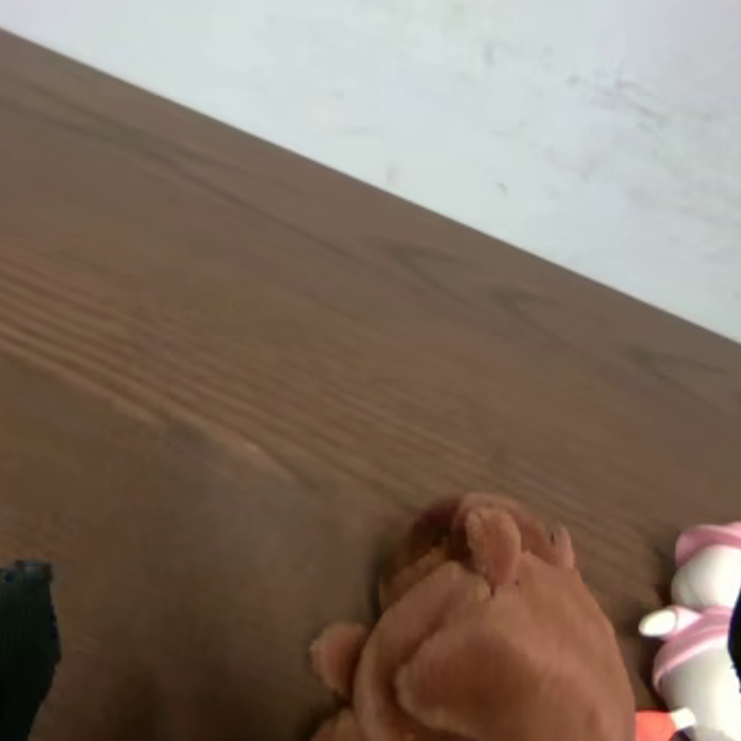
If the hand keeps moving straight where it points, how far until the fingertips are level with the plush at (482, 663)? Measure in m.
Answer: 0.056 metres.
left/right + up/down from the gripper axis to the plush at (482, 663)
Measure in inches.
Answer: 1.0 inches to the right, 3.1 inches down.
